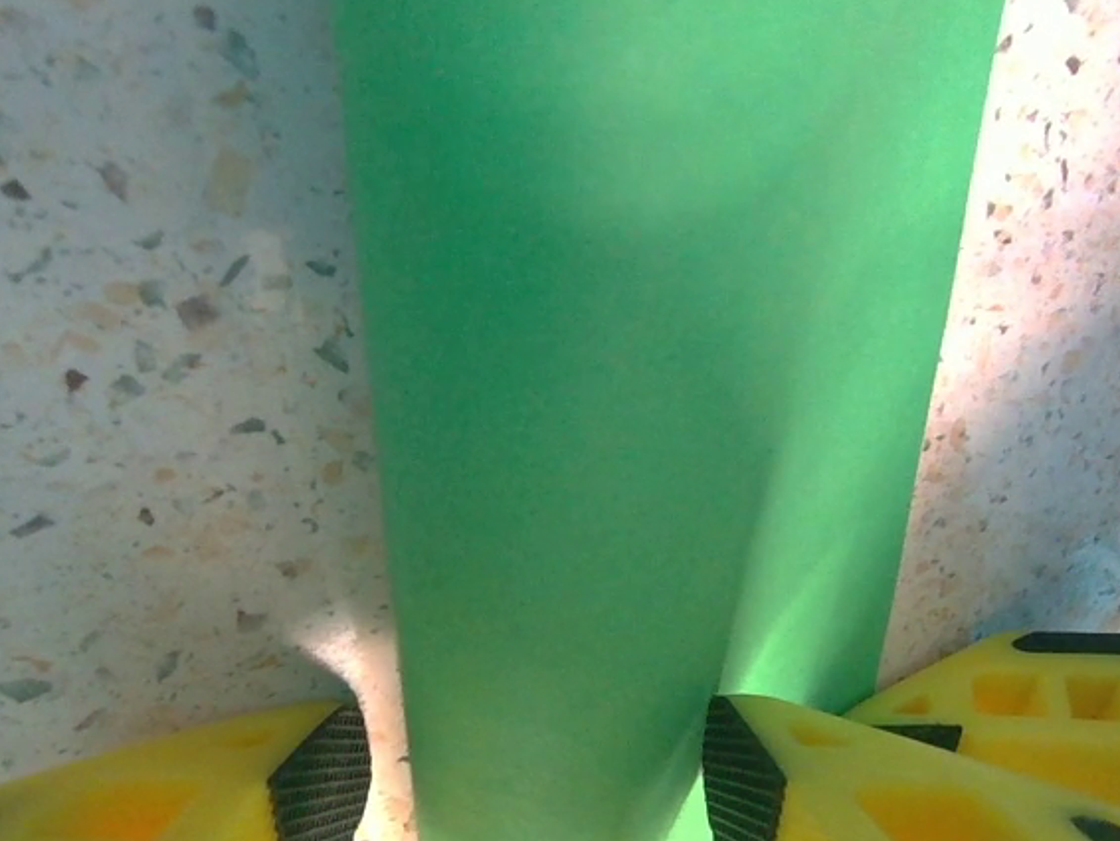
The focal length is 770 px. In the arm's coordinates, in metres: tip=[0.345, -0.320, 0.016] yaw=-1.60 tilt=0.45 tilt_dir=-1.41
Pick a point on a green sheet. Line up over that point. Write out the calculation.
Green sheet: pixel (657, 200)
Spot straight below the gripper: (516, 716)
Gap right in the picture ≈ 0.015 m
Gap up in the picture ≈ 0.060 m
Picture right, in the arm's axes = (cos(yaw), sin(yaw)) = (cos(-1.60), sin(-1.60)) = (-0.029, -1.000)
Picture up, in the arm's axes = (-sin(yaw), cos(yaw)) = (1.000, -0.029)
Move = gap right * picture right + gap up * picture up = 0.015 * (-0.029, -1.000) + 0.060 * (1.000, -0.029) = (0.060, -0.017) m
Target = tip + move = (0.345, -0.320) + (0.060, -0.017) = (0.405, -0.337) m
Length of the move = sqrt(0.060^2 + (-0.017)^2) = 0.062 m
Lined up before moving (within 0.02 m)? 0.062 >= 0.02, so no
